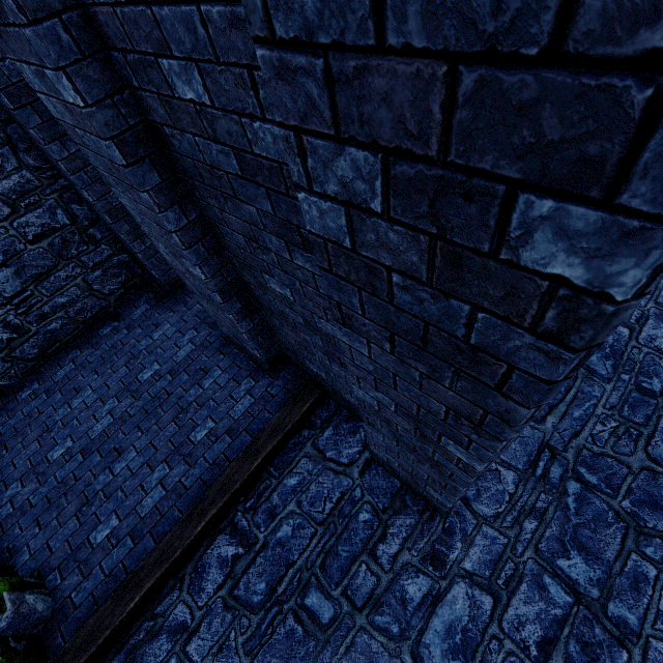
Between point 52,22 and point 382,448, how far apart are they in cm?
365

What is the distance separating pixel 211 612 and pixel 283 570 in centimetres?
85

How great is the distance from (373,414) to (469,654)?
2.56 metres

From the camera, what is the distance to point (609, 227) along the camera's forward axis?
0.57 meters

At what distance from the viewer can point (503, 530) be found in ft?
11.5

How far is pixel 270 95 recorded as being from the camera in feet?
2.89

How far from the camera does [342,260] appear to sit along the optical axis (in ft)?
4.04

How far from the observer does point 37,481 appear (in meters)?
4.45

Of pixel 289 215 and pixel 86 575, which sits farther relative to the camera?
pixel 86 575

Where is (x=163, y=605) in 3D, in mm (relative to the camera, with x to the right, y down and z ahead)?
(-1864, 3033, 3670)

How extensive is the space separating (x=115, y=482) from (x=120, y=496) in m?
0.23

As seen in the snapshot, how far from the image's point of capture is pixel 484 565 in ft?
11.1

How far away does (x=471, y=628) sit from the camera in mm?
3137

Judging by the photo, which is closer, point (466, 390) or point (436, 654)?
point (466, 390)

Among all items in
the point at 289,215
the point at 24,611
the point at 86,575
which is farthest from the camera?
the point at 86,575

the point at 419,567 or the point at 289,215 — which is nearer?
the point at 289,215

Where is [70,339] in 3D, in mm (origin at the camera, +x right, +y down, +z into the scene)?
(-4528, 135, 5762)

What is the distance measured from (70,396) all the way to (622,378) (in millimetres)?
7787

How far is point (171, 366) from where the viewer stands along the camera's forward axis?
5.15 meters

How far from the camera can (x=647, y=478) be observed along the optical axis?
3.55 m

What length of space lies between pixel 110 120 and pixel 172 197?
1.94ft

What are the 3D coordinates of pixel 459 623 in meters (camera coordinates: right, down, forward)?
(1.22, 2.79, 3.17)

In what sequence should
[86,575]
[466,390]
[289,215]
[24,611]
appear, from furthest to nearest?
[86,575] > [24,611] > [289,215] > [466,390]
